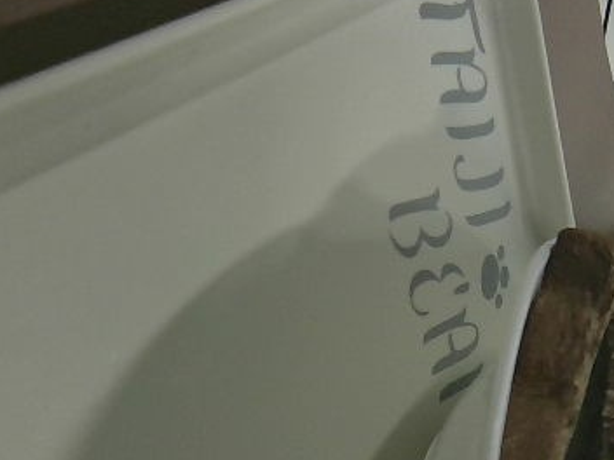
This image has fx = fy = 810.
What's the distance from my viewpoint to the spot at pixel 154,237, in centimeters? 15.7 cm.
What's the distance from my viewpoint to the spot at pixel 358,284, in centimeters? 20.5 cm.
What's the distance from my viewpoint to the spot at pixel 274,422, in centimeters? 18.1 cm.
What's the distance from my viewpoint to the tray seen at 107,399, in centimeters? 14.8 cm.
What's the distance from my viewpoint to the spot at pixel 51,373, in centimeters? 14.0 cm.
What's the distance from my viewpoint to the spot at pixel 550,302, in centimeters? 16.4 cm.
